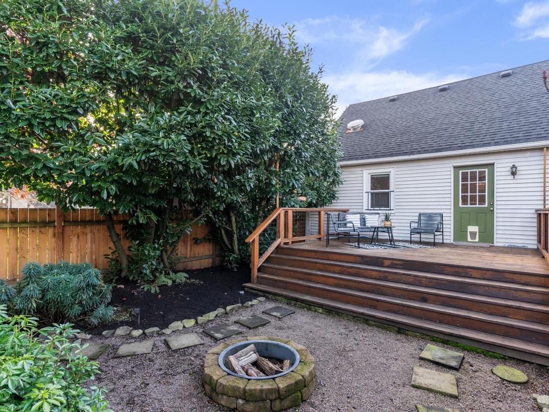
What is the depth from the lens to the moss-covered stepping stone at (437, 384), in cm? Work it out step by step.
Opposite edges: (411, 375), (457, 387)
Physical size parallel to the image plane ≈ 39.8 cm
Apparent size = sqrt((457 - 411)^2 + (387 - 375)^2) = 48 px
Focal length ≈ 290 px
Depth = focal length * physical size / apparent size = 290 * 39.8 / 48 = 240.5 cm
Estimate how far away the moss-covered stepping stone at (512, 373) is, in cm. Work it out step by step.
Opposite edges: (491, 369), (528, 379)
Physical size parallel to the image plane ≈ 34.1 cm
Apparent size = sqrt((528 - 491)^2 + (379 - 369)^2) = 38 px
Depth = focal length * physical size / apparent size = 290 * 34.1 / 38 = 260.2 cm
